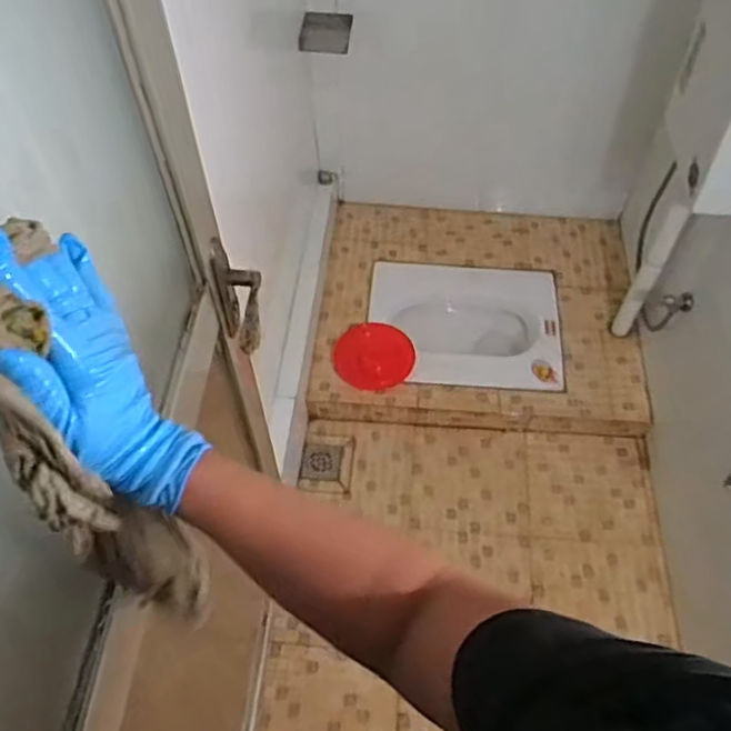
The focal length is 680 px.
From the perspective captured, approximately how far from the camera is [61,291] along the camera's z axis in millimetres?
402

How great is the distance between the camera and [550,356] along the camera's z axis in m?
1.968

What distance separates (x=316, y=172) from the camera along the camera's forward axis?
2125mm

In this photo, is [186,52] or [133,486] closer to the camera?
[133,486]

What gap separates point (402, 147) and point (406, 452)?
976 millimetres

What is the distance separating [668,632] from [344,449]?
2.989 feet

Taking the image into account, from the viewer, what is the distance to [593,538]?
5.705 ft

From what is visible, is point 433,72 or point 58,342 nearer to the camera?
point 58,342

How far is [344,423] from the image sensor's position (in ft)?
6.182

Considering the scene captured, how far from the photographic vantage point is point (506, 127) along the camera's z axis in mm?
1966

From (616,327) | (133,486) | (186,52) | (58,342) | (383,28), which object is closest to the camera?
(58,342)

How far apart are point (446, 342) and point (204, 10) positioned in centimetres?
113.8

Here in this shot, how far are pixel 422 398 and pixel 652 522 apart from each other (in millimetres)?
669

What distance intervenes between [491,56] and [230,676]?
158.2 cm

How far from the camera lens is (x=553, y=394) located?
1.876 meters

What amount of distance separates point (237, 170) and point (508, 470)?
3.558 feet

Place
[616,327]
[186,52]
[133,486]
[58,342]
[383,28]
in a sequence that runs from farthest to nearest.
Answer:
[616,327]
[383,28]
[186,52]
[133,486]
[58,342]

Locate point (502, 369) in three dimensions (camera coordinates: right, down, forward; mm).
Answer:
(411, 12, 2021)

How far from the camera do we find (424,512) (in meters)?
1.761

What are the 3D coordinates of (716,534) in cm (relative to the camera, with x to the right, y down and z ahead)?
(75.9, 36.7, 146.2)

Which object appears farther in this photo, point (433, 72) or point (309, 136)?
point (309, 136)

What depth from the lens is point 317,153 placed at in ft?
7.117

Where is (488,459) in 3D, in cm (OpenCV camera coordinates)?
(33.5, 25.6, 184.3)
